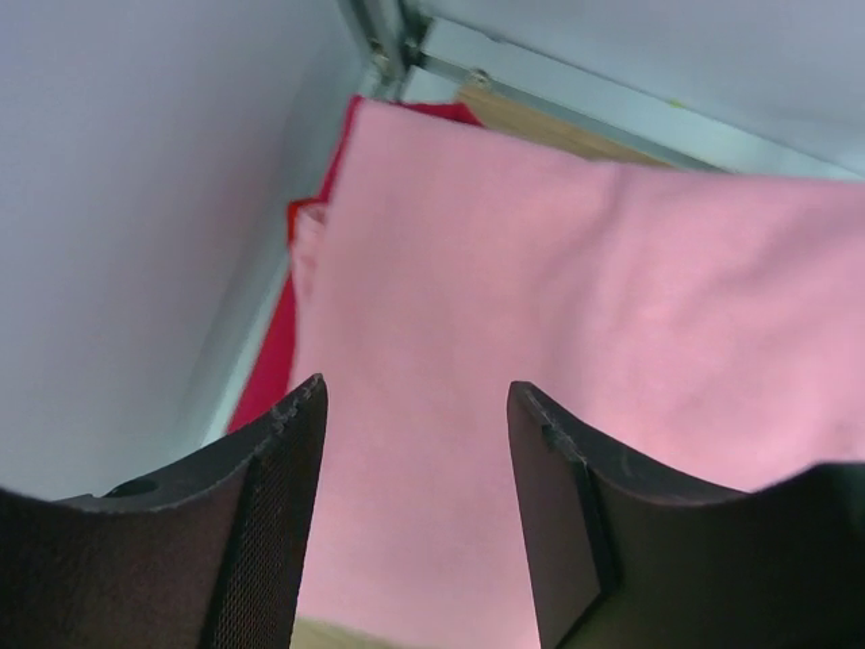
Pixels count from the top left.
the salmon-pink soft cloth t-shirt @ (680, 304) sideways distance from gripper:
9.9 centimetres to the right
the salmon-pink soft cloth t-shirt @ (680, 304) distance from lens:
20.3 centimetres
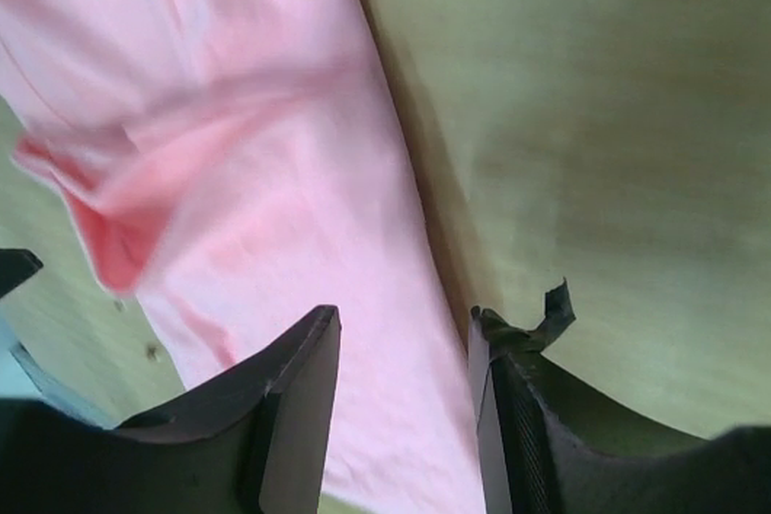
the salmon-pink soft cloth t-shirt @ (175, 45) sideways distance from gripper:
7.1 centimetres to the left
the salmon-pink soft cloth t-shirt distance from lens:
17.4 centimetres
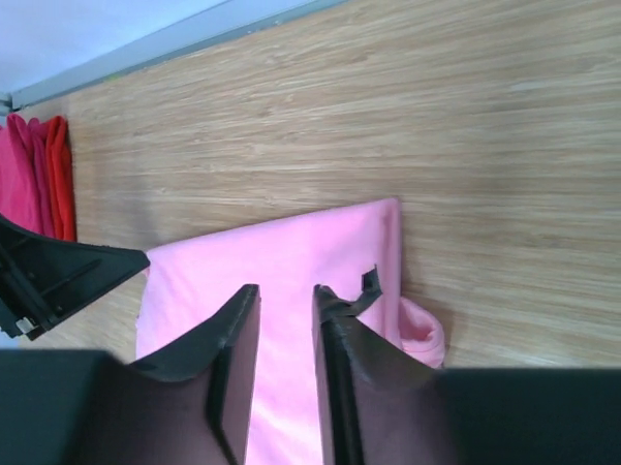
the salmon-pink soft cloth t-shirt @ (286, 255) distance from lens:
25.2 centimetres
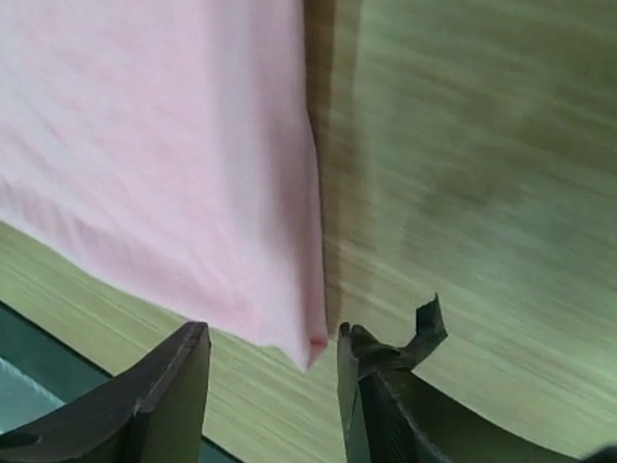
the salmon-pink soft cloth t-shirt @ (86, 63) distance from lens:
16.8 centimetres
